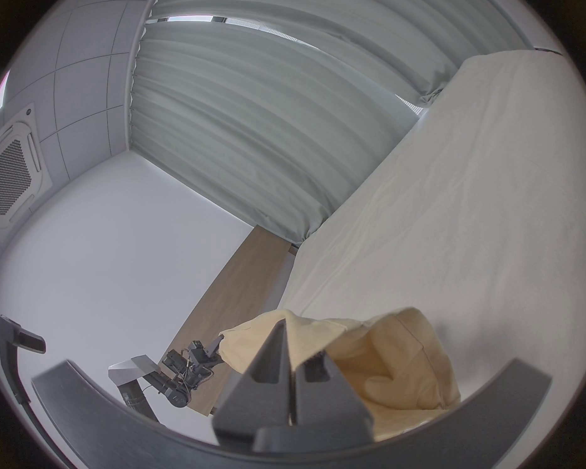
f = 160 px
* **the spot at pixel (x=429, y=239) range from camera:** 33.0 cm
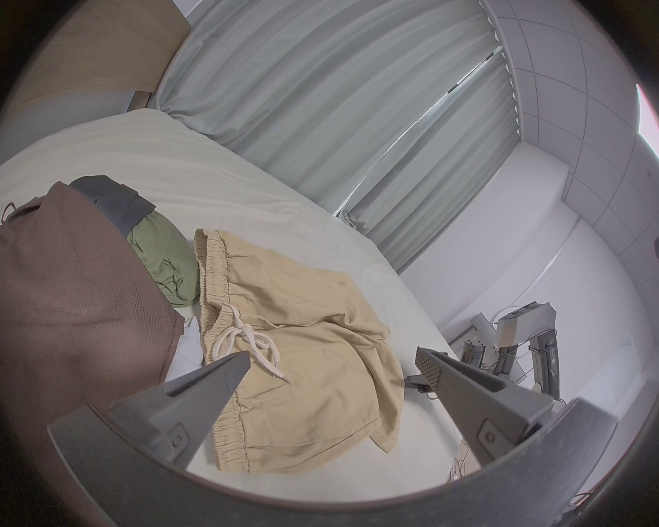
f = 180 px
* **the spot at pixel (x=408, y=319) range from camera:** 73.9 cm
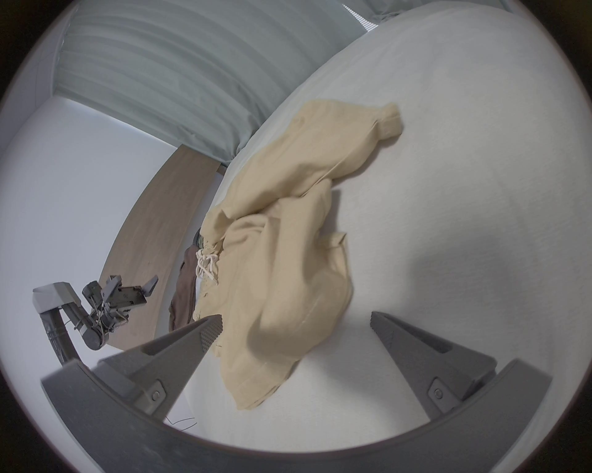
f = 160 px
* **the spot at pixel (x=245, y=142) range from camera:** 108.7 cm
